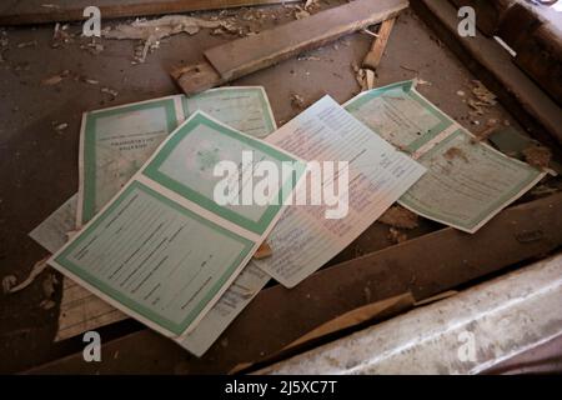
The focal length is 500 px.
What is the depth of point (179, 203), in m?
0.562
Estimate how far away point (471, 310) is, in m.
0.457
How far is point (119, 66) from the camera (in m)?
0.692
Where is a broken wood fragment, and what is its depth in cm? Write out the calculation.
Position in the image: (379, 45)
Opposite edges: (367, 68), (391, 18)
Span in pixels = √((391 − 367)² + (68 − 18)²) = 55 px
True span ≈ 8.0 cm
Depth = focal length × true span ÷ span in pixels = 500 × 8.0 ÷ 55 = 72.7 cm
